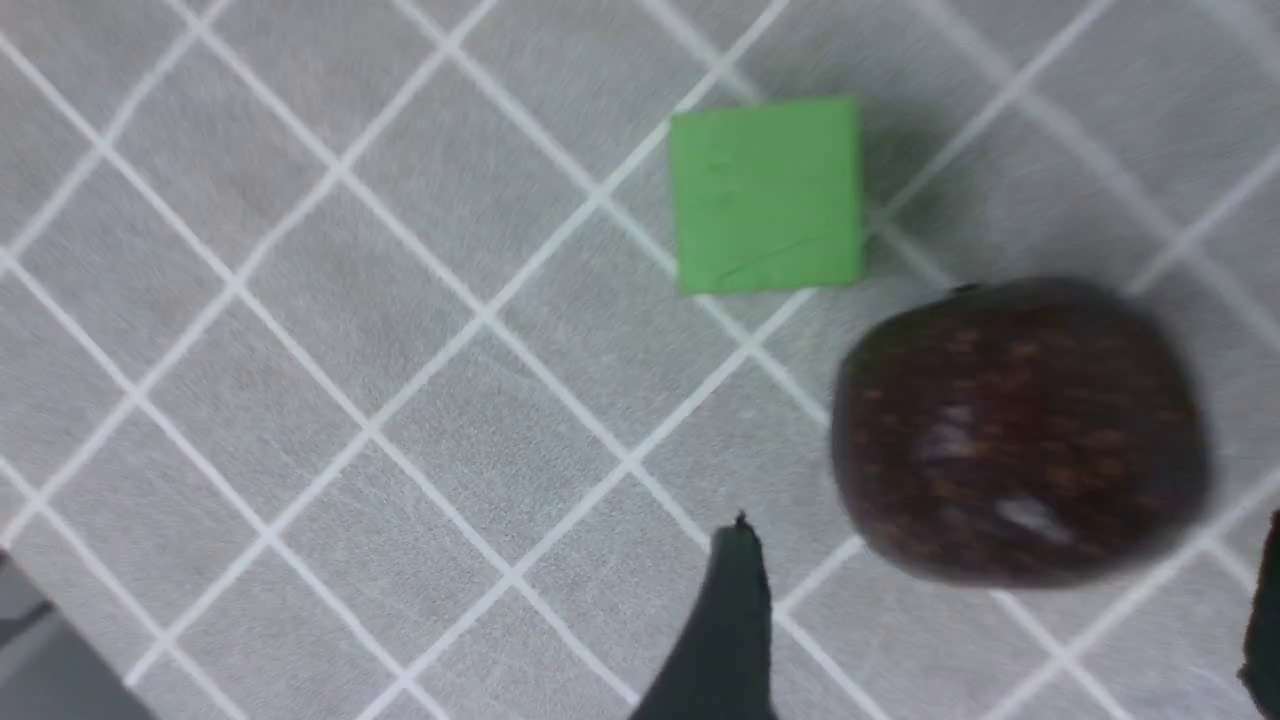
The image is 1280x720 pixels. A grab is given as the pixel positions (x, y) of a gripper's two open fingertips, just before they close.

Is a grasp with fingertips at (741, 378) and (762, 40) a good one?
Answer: Yes

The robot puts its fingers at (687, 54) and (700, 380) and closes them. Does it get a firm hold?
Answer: Yes

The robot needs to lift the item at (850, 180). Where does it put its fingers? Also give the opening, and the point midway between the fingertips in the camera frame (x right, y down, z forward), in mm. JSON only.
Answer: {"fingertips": [[635, 226], [908, 196]], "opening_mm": 57, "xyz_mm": [23, -35, 192]}

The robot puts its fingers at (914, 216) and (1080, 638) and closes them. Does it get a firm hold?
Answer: Yes

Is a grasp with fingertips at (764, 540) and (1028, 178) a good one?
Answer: No

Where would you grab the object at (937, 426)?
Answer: [[773, 451], [1252, 392]]

